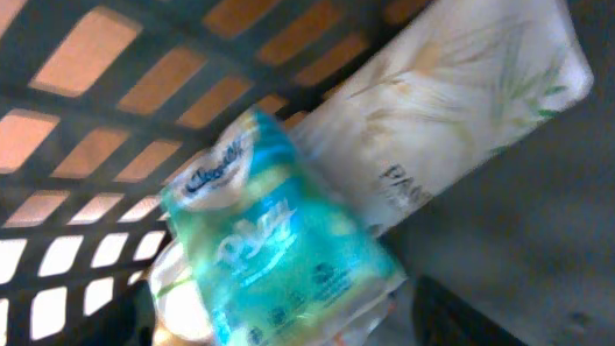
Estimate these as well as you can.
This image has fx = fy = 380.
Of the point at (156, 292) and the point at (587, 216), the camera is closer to the point at (587, 216).
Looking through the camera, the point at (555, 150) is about 0.140 meters away.
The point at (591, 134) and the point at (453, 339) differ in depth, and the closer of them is the point at (453, 339).
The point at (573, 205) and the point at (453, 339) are 0.096 meters apart.
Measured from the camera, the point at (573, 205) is 0.137 meters away.
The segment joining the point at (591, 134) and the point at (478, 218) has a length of 0.047 meters.
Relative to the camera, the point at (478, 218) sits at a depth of 0.150 meters.
